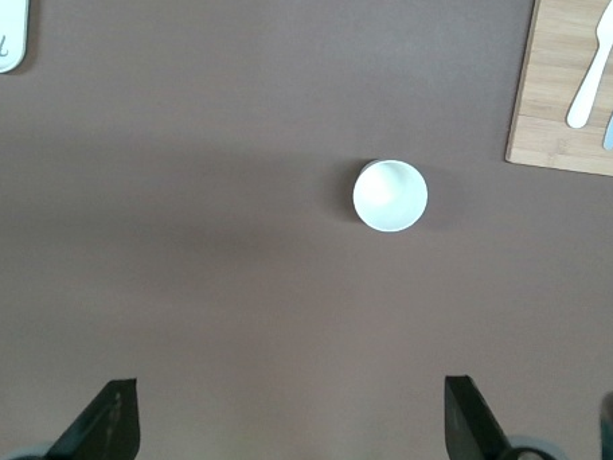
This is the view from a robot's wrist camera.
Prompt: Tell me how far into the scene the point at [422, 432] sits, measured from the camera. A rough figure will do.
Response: I'd estimate 70 centimetres.

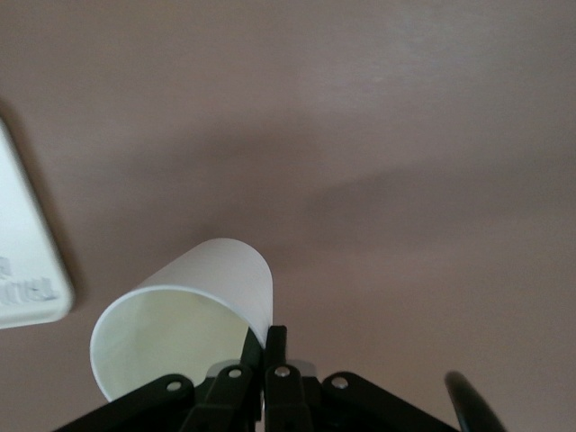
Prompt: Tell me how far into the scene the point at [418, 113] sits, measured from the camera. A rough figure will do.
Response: I'd estimate 28 centimetres.

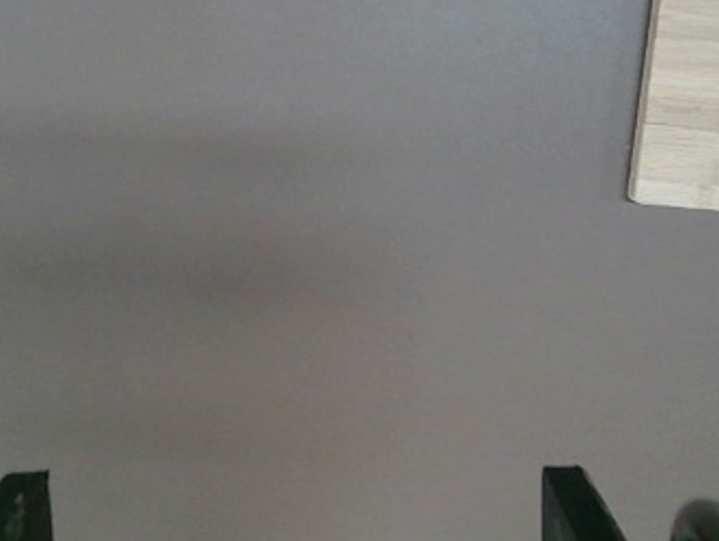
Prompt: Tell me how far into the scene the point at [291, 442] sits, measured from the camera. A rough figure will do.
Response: I'd estimate 63 centimetres.

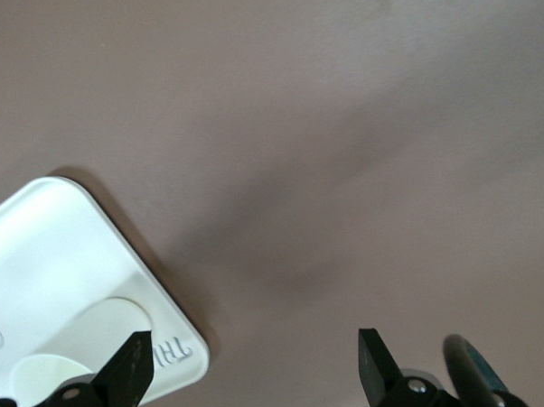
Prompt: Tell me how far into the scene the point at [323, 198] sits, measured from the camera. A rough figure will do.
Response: I'd estimate 26 centimetres.

